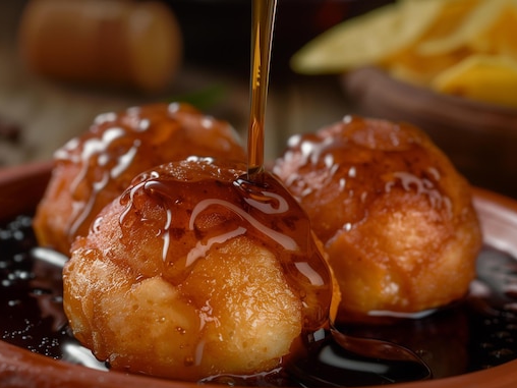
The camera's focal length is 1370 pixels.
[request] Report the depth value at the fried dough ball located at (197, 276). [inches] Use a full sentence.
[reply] The fried dough ball located at (197, 276) appears at a camera distance of 9.6 inches.
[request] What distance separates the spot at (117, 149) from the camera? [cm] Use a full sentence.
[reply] The estimated depth of the spot at (117, 149) from the camera is 28.7 centimetres.
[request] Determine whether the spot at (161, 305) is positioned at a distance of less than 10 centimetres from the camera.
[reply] Nope
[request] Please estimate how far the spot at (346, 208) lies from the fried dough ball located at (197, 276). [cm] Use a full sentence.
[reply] From the spot at (346, 208) to the fried dough ball located at (197, 276) it is 4.3 centimetres.
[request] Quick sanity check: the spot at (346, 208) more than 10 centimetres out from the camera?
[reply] Yep
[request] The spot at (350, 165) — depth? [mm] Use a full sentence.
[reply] The distance between the lens and the spot at (350, 165) is 278 millimetres.
